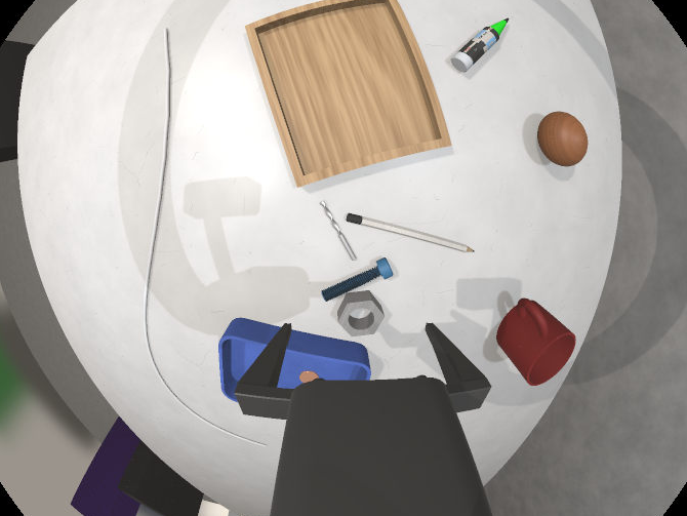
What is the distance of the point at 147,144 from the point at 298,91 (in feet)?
0.532

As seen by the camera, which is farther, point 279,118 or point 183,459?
point 183,459

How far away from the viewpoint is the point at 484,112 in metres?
0.185

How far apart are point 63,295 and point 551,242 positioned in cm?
73.9

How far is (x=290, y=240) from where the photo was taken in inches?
8.81

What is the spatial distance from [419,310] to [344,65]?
24.5 centimetres

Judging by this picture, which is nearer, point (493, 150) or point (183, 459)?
point (493, 150)

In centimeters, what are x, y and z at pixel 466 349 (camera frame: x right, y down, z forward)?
(15.4, 11.3, 27.7)

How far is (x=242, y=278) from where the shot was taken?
23.5 cm

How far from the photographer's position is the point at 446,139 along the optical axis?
18.2 centimetres

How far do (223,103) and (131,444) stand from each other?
1.467 m

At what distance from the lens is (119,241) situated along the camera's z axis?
8.46 inches

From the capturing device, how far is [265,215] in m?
0.215

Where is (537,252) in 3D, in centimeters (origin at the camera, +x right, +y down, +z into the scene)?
(22.8, -0.8, 23.6)

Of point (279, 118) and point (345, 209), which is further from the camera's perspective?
point (345, 209)

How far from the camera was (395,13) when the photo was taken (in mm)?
142

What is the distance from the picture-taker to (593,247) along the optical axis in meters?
0.236
